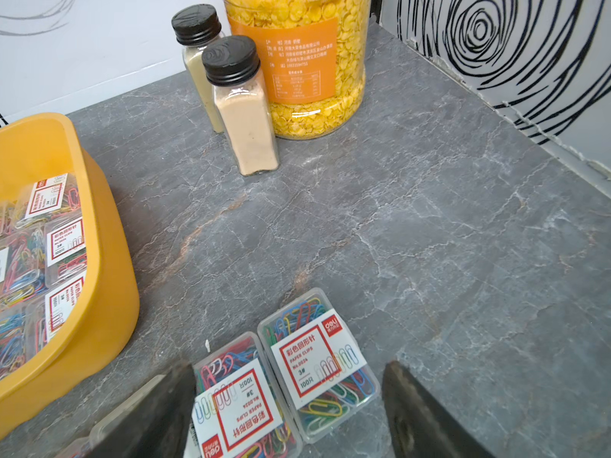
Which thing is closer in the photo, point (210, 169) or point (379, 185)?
point (379, 185)

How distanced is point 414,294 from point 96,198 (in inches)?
9.98

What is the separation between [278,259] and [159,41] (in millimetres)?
389

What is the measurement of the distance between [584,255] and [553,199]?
1.91 inches

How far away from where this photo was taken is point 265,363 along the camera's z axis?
0.531ft

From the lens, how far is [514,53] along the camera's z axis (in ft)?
1.004

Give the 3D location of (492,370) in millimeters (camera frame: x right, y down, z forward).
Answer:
(118, 84, 172)

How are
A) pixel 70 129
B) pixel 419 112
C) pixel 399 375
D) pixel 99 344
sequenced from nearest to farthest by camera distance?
pixel 399 375 → pixel 99 344 → pixel 70 129 → pixel 419 112

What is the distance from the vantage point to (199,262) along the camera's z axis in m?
0.224

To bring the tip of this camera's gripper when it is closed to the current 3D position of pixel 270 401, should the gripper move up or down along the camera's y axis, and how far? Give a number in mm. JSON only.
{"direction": "down", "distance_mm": 43}

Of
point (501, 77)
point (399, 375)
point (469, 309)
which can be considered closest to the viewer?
point (399, 375)

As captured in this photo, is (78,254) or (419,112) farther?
(419,112)

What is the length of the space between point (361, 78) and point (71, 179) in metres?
0.315

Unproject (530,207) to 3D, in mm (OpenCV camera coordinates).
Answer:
(185, -17, 226)

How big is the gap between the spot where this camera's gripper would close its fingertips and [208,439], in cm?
9.0

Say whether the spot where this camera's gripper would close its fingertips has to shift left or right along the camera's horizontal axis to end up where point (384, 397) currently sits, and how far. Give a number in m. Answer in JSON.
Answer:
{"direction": "right", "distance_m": 0.035}

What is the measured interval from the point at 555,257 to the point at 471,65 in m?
0.270

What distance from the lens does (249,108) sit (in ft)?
0.675

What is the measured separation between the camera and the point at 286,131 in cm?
27.1

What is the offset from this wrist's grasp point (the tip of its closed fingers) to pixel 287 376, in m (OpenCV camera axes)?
(-0.005, 0.032, 0.059)

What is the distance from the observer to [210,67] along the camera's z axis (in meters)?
0.181

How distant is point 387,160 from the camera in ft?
0.863

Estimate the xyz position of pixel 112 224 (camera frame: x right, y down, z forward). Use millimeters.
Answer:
(-159, -3, 200)

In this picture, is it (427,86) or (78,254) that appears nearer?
(78,254)

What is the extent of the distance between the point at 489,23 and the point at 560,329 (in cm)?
32.2

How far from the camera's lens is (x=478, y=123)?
276mm

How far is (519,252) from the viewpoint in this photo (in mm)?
208
